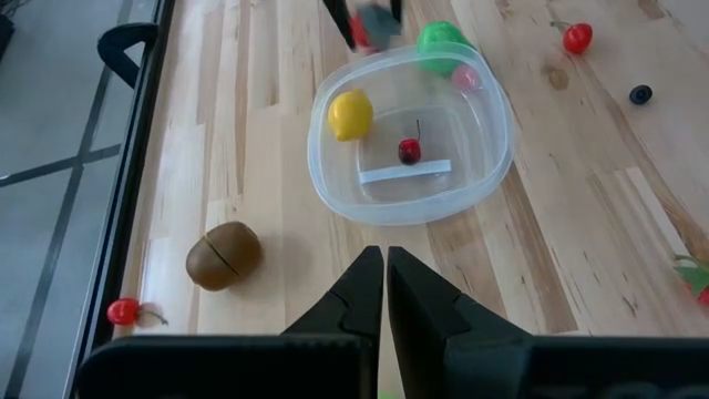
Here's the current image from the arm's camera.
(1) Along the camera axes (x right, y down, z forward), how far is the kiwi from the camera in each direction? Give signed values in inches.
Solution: -4.3, 1.7, 11.8
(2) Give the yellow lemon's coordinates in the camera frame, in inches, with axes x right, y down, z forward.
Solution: -0.3, -3.4, 13.4
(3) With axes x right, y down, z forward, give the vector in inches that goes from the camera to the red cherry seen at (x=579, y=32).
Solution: 8.4, -6.5, 13.5
